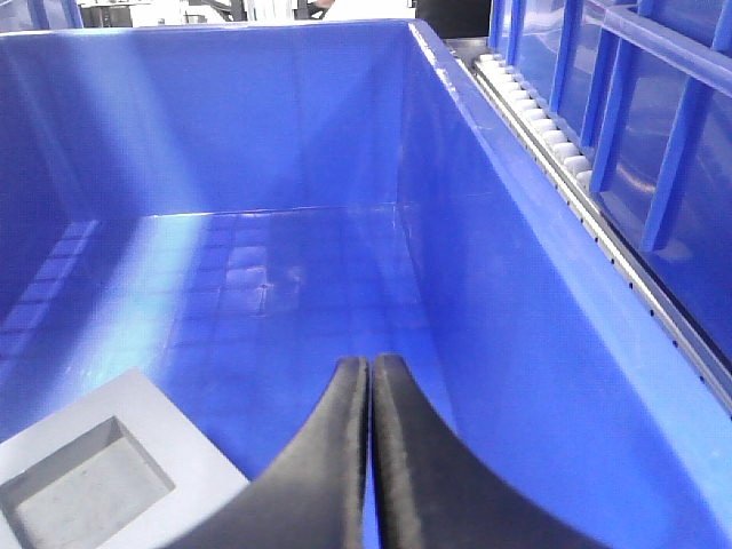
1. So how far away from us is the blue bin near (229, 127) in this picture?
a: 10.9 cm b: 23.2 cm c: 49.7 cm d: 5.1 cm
c
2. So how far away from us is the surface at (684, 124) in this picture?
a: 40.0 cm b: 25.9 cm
a
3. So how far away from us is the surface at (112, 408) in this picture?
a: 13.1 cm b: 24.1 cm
b
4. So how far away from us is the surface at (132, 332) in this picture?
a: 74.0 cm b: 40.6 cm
b
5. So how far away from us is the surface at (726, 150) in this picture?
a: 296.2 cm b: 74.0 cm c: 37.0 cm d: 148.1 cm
c
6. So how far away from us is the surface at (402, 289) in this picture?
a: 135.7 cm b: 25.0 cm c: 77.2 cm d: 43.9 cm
d
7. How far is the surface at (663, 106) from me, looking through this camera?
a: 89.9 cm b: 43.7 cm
b
